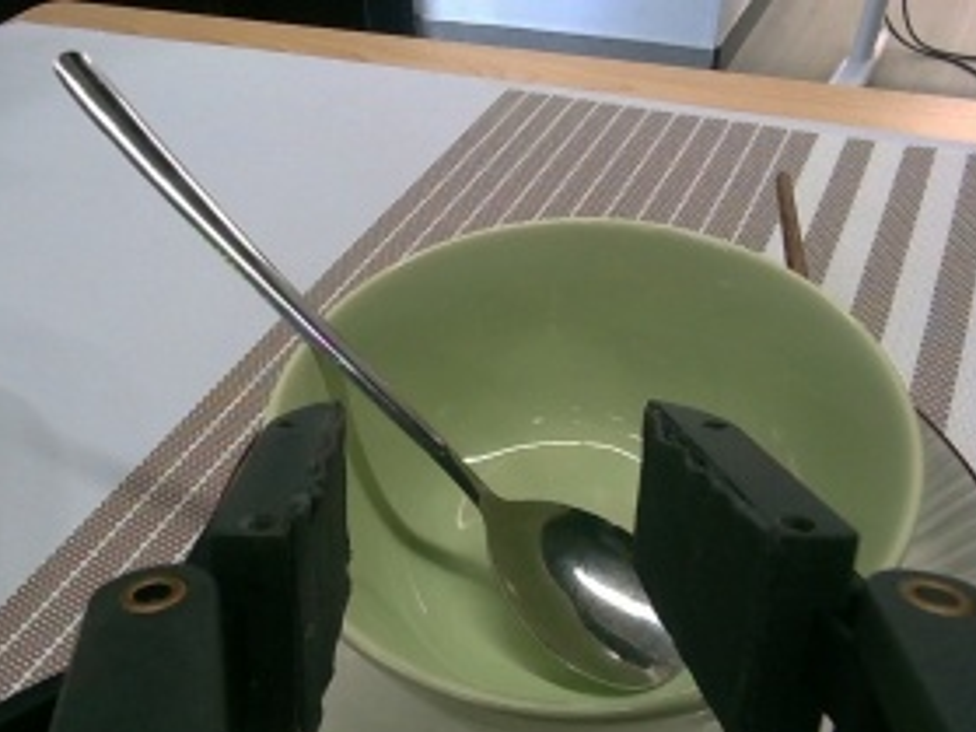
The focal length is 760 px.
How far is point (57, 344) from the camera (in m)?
0.30
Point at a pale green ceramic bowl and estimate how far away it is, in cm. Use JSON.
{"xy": [550, 323], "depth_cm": 19.6}
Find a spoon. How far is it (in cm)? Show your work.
Location: (557, 551)
Endpoints: (58, 60), (672, 674)
Span in the image = √((672 − 58)² + (674 − 60)²) = 868 px
True span ≈ 17.5 cm
Distance = focal length × true span / span in the image = 760 × 17.5 / 868 = 15.3 cm
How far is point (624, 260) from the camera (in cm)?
18.4
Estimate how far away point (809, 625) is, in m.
0.07
